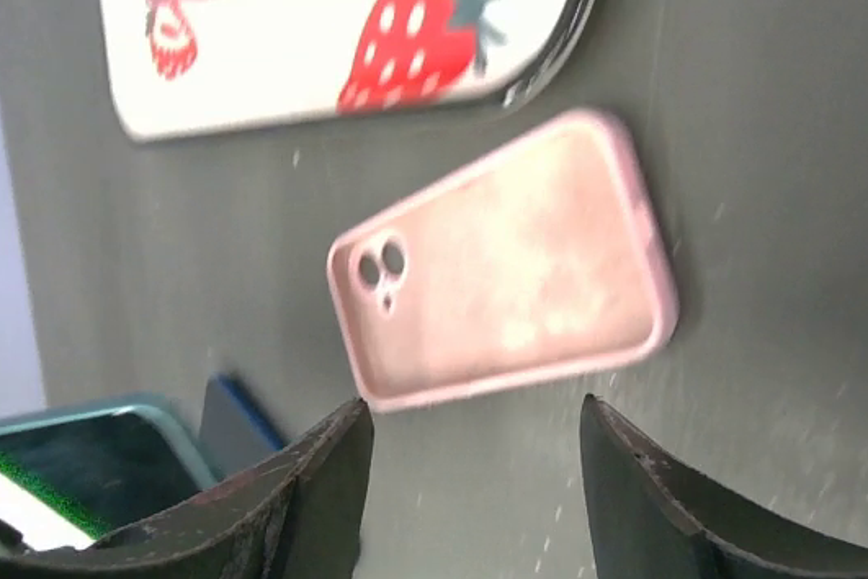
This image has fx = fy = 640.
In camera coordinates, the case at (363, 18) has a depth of 25.4 cm.
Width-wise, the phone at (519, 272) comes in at 8.1 cm.
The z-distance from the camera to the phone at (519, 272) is 22.7 cm.
